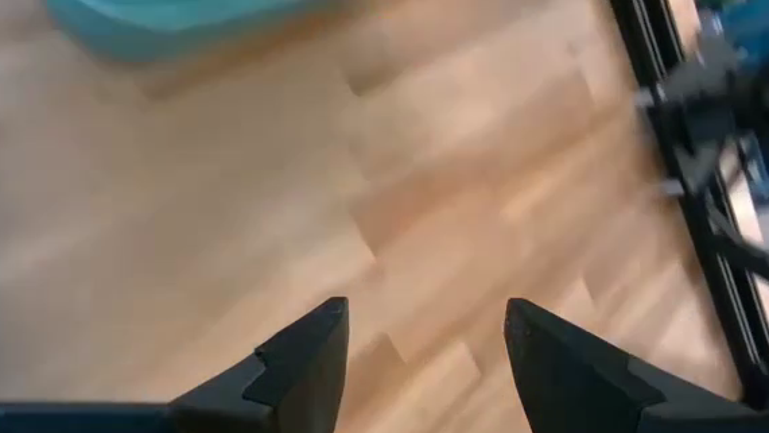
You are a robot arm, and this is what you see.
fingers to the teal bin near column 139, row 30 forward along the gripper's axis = 73 millimeters
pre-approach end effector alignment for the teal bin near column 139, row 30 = left by 101 millimeters / up by 74 millimeters
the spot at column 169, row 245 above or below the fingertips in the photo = above
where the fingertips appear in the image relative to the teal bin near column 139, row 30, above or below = below
